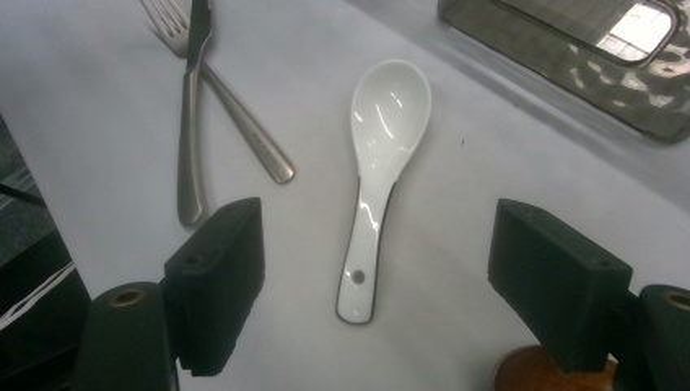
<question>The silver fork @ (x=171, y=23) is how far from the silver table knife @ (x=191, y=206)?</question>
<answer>~5.9 inches</answer>
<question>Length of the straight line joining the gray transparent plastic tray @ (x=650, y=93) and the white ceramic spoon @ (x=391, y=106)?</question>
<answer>~4.6 inches</answer>
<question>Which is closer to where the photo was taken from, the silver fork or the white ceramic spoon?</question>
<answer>The white ceramic spoon</answer>
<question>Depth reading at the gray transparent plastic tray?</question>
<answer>~6.1 inches</answer>
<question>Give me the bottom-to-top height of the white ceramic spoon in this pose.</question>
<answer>~0.8 inches</answer>
